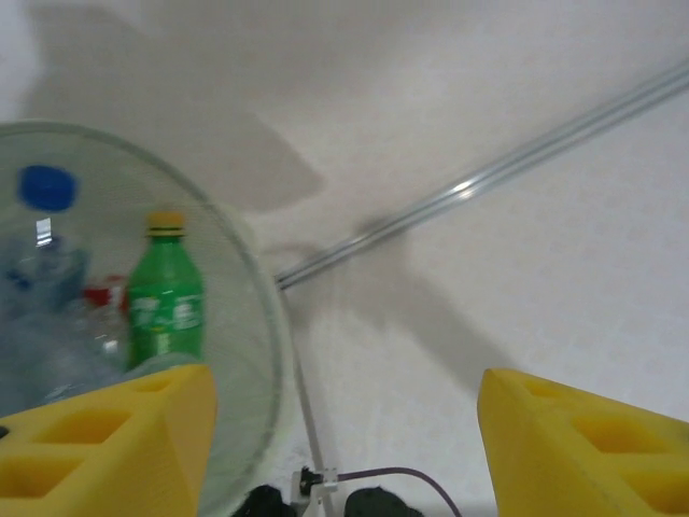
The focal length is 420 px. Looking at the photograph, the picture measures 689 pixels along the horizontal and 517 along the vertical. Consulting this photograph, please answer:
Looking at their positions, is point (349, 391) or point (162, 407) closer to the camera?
point (162, 407)

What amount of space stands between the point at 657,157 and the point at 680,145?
3.6 centimetres

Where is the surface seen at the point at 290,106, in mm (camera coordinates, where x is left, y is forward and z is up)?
(68, 542, 194)

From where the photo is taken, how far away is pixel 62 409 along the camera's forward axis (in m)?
0.071

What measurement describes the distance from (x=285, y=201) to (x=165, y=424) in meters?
0.684

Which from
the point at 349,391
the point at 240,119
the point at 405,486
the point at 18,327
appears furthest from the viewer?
the point at 349,391

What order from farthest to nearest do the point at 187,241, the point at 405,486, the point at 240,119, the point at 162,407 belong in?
the point at 405,486
the point at 240,119
the point at 187,241
the point at 162,407

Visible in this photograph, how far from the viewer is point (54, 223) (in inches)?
11.65

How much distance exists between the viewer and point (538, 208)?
30.68 inches

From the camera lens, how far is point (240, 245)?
383 mm

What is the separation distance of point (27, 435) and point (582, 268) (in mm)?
801

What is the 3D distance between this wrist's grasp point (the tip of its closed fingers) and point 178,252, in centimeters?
29.6

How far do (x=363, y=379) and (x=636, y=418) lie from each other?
82.6cm

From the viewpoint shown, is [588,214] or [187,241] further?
[588,214]

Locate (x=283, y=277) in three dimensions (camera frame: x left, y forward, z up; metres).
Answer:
(0.140, 0.998, -0.049)

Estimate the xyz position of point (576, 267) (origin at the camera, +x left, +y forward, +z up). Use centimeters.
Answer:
(-40.4, 72.4, -1.9)

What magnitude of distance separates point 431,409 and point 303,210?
0.440m

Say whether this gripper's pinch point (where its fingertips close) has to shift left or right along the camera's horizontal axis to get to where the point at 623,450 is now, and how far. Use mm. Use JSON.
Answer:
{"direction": "right", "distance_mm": 45}

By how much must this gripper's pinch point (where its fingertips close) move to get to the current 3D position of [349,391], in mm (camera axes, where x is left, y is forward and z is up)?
(-12, 775, -249)

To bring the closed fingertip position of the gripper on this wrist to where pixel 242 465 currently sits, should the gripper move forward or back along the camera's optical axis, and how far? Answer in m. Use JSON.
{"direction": "forward", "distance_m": 0.186}

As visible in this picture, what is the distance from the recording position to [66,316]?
1.031 feet

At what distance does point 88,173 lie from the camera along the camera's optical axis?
0.310 meters

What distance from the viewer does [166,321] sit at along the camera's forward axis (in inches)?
13.12

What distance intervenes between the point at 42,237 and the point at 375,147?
19.05 inches

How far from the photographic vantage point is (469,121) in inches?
26.47

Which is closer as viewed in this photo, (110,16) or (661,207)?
(110,16)

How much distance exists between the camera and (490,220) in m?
0.818
